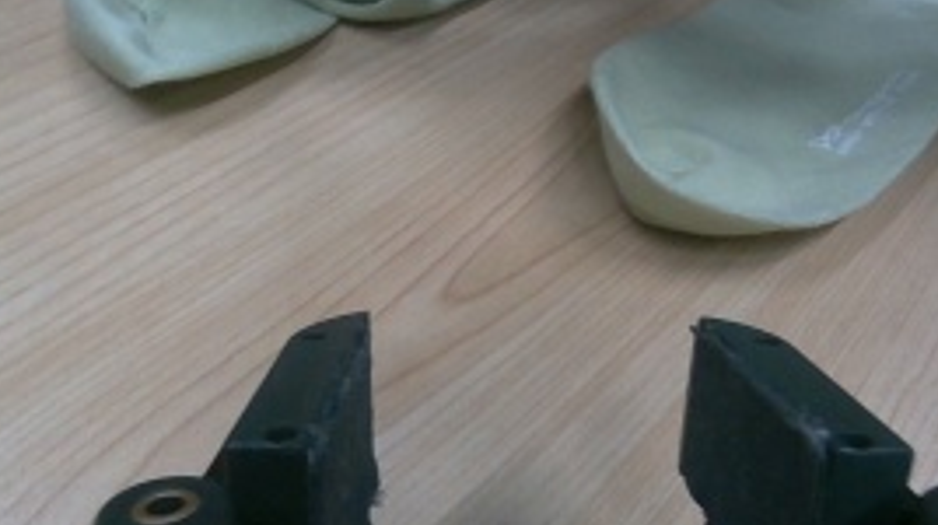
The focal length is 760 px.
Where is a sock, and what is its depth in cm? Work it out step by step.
Pixel: (176, 19)
Endpoints: (68, 10), (320, 10)
Size in the image = 320 - 68 = 252 px
True size ≈ 6.2 cm
Distance from the camera = focal length * true size / size in the image = 760 * 6.2 / 252 = 18.7 cm
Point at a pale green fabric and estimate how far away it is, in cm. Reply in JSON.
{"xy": [775, 103], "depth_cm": 20.5}
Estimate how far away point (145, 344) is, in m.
0.140
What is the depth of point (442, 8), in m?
0.212
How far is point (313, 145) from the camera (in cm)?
17.7
